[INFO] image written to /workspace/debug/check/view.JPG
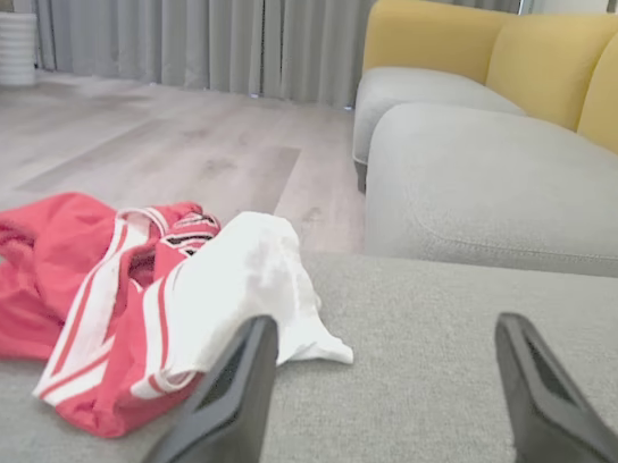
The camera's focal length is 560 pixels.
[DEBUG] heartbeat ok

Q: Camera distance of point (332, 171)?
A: Around 2.18 m.
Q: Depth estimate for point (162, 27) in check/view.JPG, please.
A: Around 3.69 m.
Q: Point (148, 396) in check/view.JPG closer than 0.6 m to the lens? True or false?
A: True.
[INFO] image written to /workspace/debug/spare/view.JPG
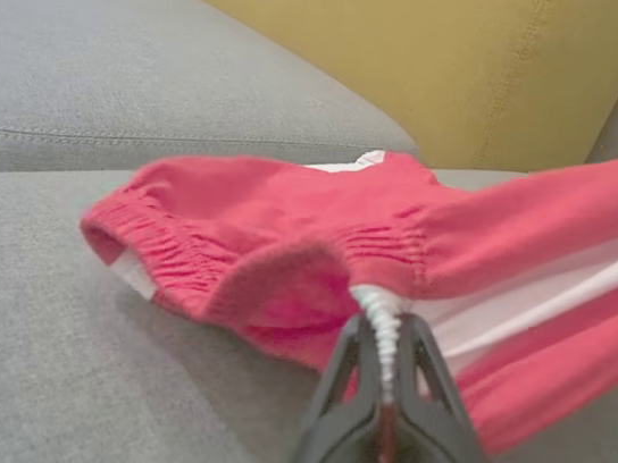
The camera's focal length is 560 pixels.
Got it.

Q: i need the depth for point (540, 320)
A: Around 0.12 m.
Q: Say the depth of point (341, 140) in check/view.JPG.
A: Around 2.72 m.
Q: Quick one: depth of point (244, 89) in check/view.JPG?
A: Around 3.78 m.
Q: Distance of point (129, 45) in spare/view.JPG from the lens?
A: Around 0.65 m.
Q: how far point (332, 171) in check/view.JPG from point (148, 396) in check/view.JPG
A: Around 1.97 m.
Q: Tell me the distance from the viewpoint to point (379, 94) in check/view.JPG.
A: Around 1.91 m.
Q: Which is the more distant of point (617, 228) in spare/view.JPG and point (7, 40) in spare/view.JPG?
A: Point (7, 40) in spare/view.JPG.
